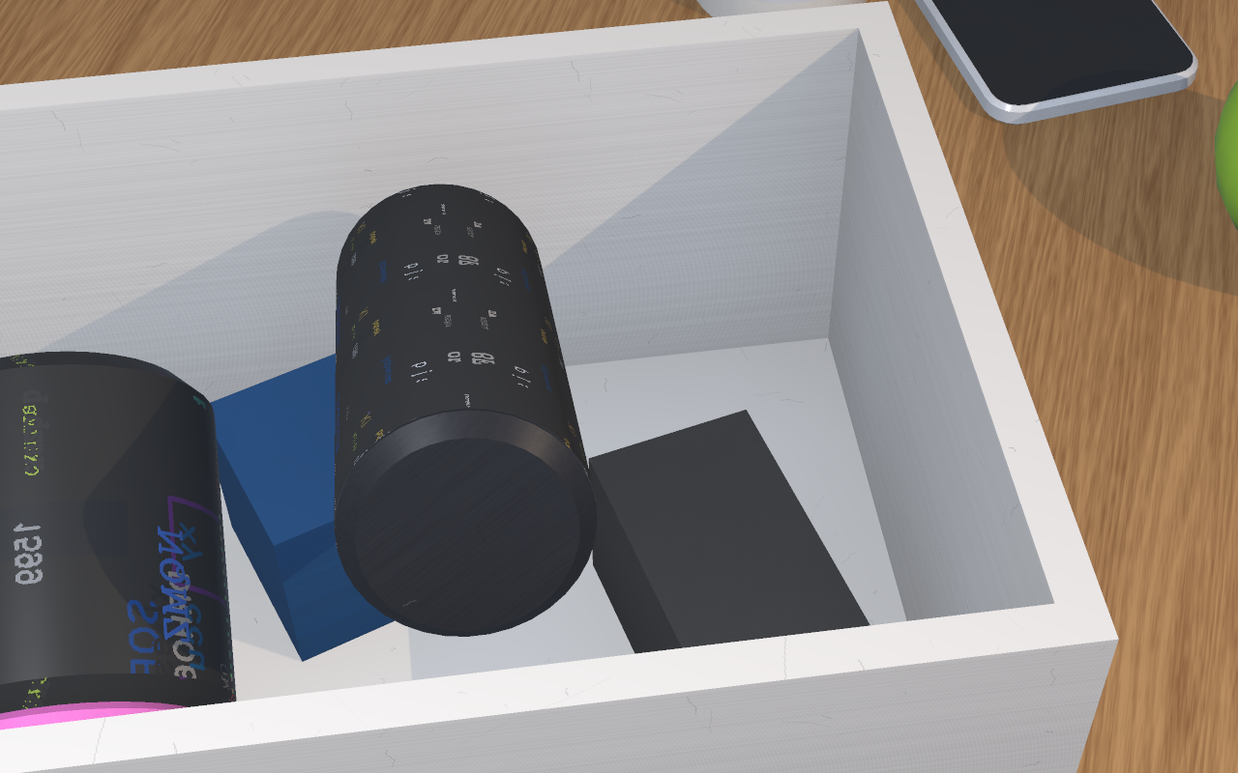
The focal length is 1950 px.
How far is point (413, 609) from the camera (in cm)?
39.7
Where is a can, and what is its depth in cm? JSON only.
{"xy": [454, 419], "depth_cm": 38.2}
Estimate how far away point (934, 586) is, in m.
0.482
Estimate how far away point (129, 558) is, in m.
0.440
